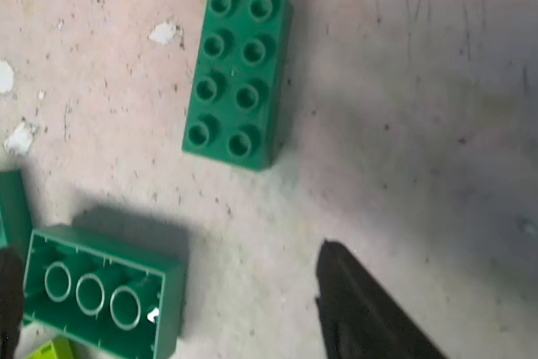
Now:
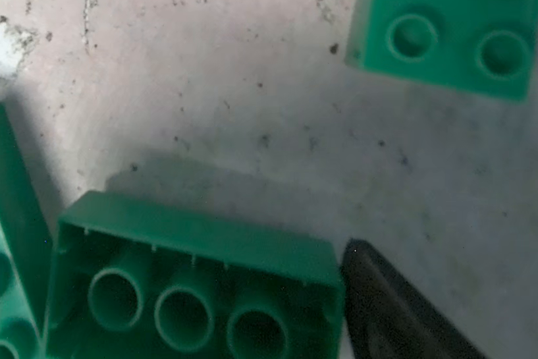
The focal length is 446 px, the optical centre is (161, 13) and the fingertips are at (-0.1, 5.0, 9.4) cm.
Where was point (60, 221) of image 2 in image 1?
[32, 232]
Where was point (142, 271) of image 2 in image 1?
[74, 265]
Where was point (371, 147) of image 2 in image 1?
[211, 202]
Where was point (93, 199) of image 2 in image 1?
[58, 226]
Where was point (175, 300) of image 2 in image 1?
[87, 283]
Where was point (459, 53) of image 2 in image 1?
[224, 143]
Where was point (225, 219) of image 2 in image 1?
[129, 243]
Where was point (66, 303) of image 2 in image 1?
[36, 284]
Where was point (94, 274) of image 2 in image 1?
[48, 266]
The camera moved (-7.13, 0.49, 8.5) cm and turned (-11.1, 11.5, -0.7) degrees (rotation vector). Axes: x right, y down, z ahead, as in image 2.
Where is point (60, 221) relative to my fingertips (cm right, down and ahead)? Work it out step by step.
Match in image 1: (32, 232)
Lens distortion: small
With the camera's turn undone = (32, 232) rotated by (11.1, -11.5, 0.7) degrees = (-61, 143)
Shift in x = -61 − 60 = -121 px
Pixels from centre = -61 − 161 = -222 px
Depth = (focal length × move right − pixels from centre × move ahead) ÷ shift = (446 × (-7.13) − (-222) × 8.5) ÷ (-121) = (-3179.98 − (-1887)) ÷ (-121) = -1292.98 ÷ (-121) = 10.7 cm
Right of the camera ≈ -2.5 cm
Down from the camera ≈ 4.7 cm
Offset = (right, down, depth) − fingertips = (-2.5, 4.7, 10.7) − (-0.1, 5.0, 9.4) = (-2.4, -0.3, 1.3) cm
Would the fingertips close on that exact spot? maybe
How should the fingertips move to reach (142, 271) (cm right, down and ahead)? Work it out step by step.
Match in image 1: (74, 265)
Lens distortion: small
With the camera's turn undone = (74, 265) rotated by (11.1, -11.5, 0.7) degrees = (-15, 170)
Shift in x = -15 − 142 = -157 px
Pixels from centre = -15 − 161 = -176 px
Depth = (focal length × move right − pixels from centre × move ahead) ÷ shift = (446 × (-7.13) − (-176) × 8.5) ÷ (-157) = (-3179.98 − (-1496)) ÷ (-157) = -1683.98 ÷ (-157) = 10.7 cm
Right of the camera ≈ -0.5 cm
Down from the camera ≈ 5.8 cm
Offset = (right, down, depth) − fingertips = (-0.5, 5.8, 10.7) − (-0.1, 5.0, 9.4) = (-0.4, 0.8, 1.3) cm
Would the fingertips close on that exact spot? maybe
